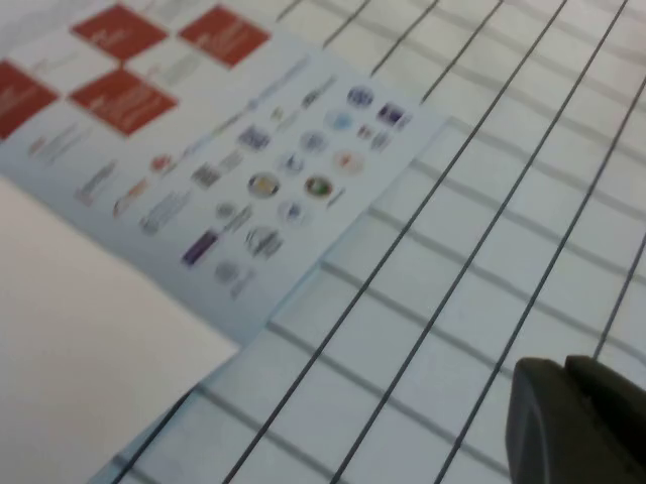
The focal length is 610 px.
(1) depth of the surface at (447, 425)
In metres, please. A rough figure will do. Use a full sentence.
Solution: The surface at (447, 425) appears at a camera distance of 0.31 meters.
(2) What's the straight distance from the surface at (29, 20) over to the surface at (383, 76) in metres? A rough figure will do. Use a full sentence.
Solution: The segment joining the surface at (29, 20) and the surface at (383, 76) has a length of 0.23 meters.
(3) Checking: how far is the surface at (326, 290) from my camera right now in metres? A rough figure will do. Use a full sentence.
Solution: The distance from the camera to the surface at (326, 290) is 0.33 meters.
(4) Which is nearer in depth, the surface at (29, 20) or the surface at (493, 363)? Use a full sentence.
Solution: Between the surface at (493, 363) and the surface at (29, 20), the nearer to the camera turns out to be the surface at (493, 363).
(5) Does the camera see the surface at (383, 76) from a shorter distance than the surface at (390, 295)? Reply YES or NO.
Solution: NO
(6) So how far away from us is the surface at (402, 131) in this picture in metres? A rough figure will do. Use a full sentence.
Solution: Measured from the camera, the surface at (402, 131) is 0.39 meters away.
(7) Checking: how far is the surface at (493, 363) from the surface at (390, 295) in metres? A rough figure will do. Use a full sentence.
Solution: Measured in 3D, the distance from the surface at (493, 363) to the surface at (390, 295) is 0.06 meters.
